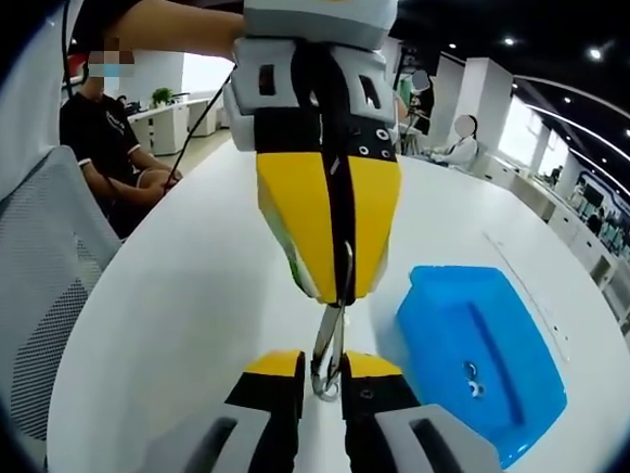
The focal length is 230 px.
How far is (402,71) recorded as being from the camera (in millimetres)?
1436

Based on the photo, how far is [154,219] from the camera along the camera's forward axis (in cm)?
25.6

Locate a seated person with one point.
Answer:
(101, 126)

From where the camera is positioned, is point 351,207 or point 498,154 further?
point 498,154

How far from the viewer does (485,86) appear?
7.812 ft

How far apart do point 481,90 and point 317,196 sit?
4361mm

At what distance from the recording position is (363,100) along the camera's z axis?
85mm

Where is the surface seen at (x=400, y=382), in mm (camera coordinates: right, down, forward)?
(31, 53, 67)

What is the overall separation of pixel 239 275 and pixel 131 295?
0.11 meters

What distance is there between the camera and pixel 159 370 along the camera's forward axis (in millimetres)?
116

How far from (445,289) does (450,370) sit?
9.0cm

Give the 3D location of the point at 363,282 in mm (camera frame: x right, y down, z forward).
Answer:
(16, 15, 72)

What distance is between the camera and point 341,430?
0.11 m

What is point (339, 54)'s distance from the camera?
0.300 ft

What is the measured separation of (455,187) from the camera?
54.4cm

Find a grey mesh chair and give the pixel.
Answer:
(30, 298)

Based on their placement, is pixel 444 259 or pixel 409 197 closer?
pixel 444 259

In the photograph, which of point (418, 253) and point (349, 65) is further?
point (418, 253)

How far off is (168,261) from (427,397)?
0.26m
